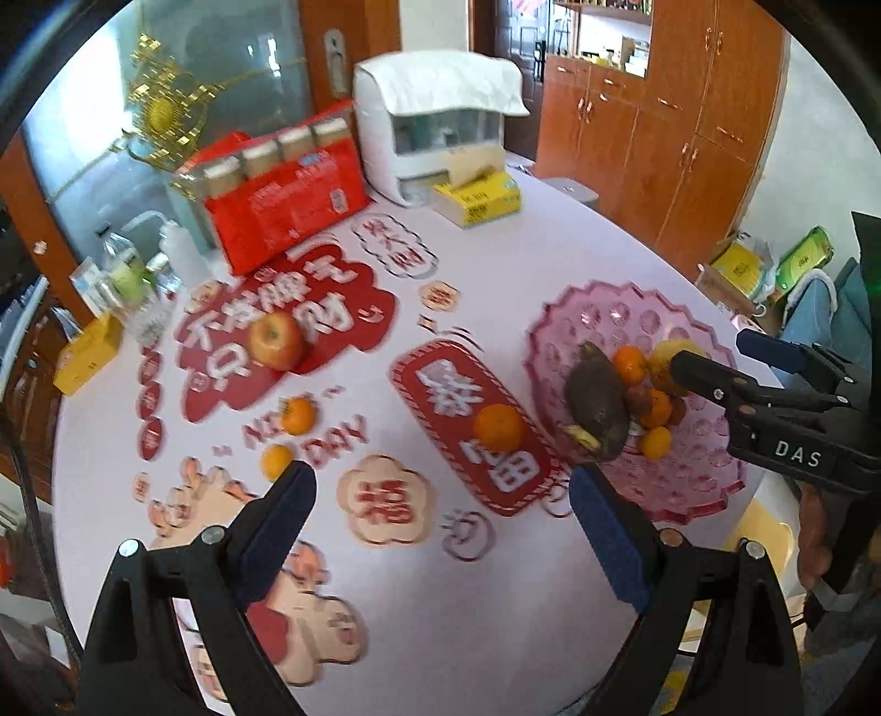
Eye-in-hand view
Prompt: Which way would a fan aimed from the red apple at the orange located at 498,428 push the air, right or left as seen by the camera?
Response: right

Prompt: If the arms must not cross, with one working from the image's left and the other from its right, which object goes to the right arm, the red apple or the orange located at 498,428?
Response: the orange

